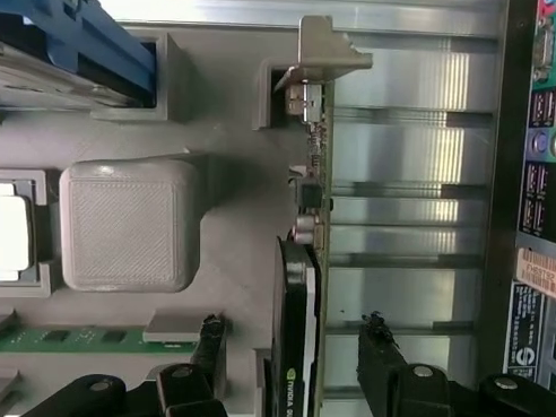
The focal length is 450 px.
the point at (303, 219) depth (from camera) = 17.0 centimeters
nearer to lens (the point at (111, 92) / the point at (286, 216)) = The point at (111, 92)
the point at (205, 155) or the point at (328, 241) nearer camera = The point at (328, 241)
line length the point at (303, 219) to the point at (87, 162) = 9.1 centimeters
measured depth of the point at (116, 182) = 9.4 centimeters
Distance (the point at (111, 92), the point at (286, 216)) = 11.6 centimeters
